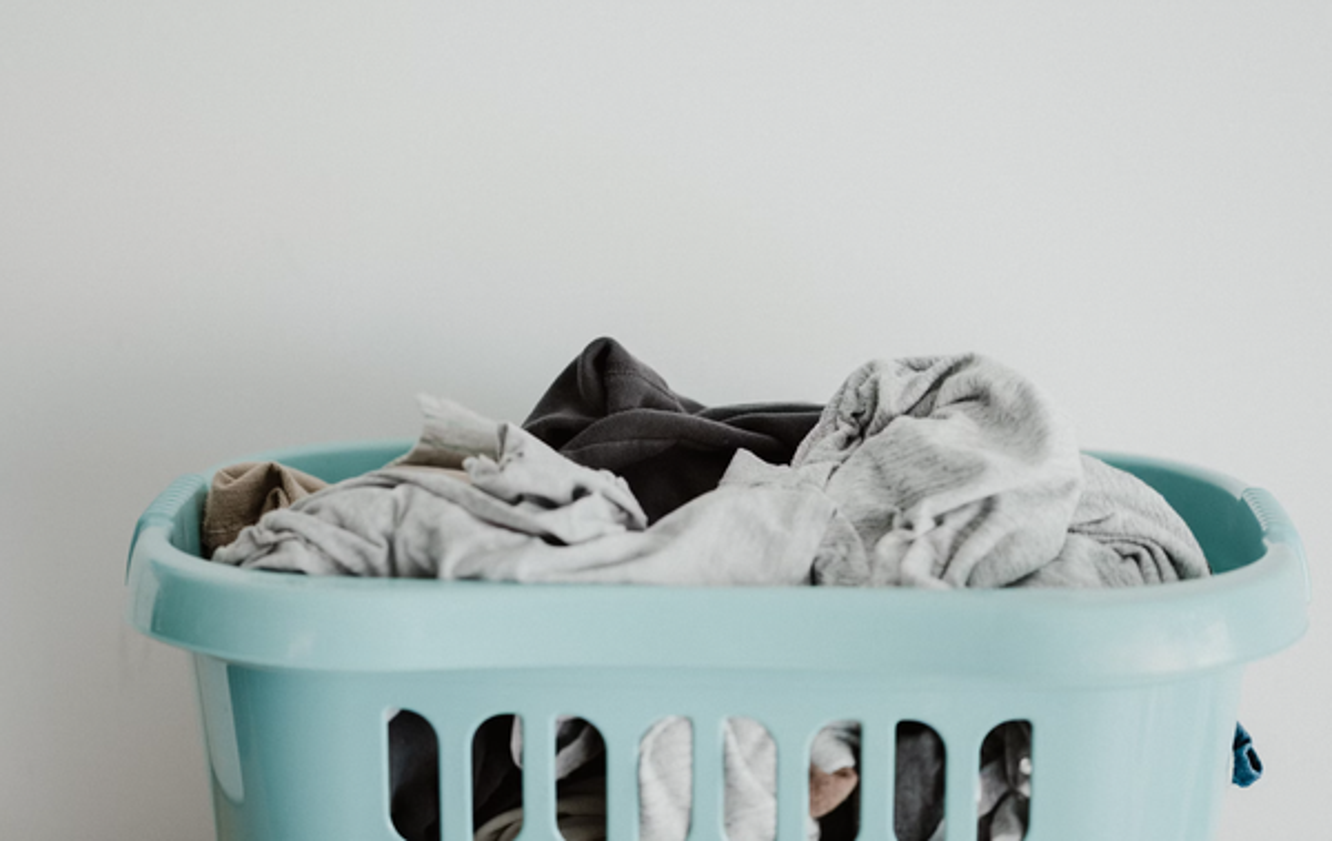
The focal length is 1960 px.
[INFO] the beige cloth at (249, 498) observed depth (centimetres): 100.2
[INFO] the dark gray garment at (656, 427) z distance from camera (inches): 39.4
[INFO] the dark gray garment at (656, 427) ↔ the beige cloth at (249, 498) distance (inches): 8.3
